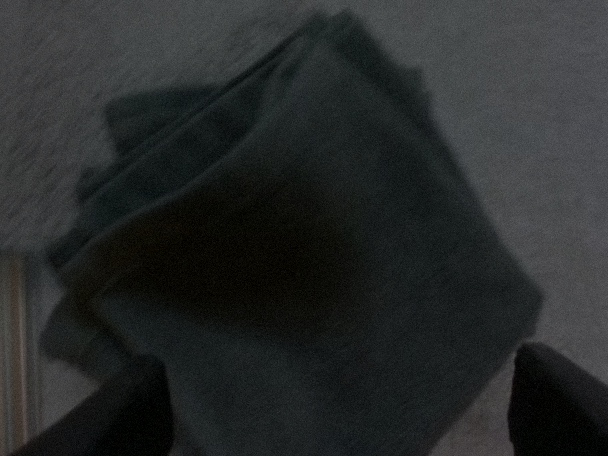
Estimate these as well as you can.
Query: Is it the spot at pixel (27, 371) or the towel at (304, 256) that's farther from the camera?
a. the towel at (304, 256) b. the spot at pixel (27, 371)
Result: b
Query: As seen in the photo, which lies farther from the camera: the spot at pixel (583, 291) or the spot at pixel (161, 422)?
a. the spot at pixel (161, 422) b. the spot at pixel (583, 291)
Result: b
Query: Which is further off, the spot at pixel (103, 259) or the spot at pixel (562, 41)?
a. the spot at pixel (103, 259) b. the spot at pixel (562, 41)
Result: b
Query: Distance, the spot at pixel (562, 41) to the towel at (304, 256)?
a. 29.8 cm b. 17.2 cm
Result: b
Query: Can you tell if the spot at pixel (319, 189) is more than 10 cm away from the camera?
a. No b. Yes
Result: b
